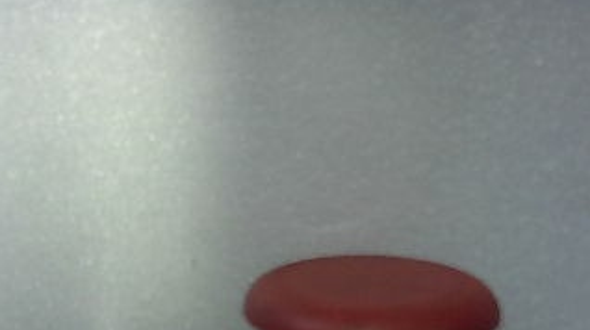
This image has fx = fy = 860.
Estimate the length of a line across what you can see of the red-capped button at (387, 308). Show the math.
True size ≈ 4.0 cm
Opposite edges: (245, 308), (498, 308)
Size in the image = 498 - 245 = 253 px
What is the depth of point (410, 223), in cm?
15.2
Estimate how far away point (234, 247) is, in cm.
15.3
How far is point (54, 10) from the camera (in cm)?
14.9
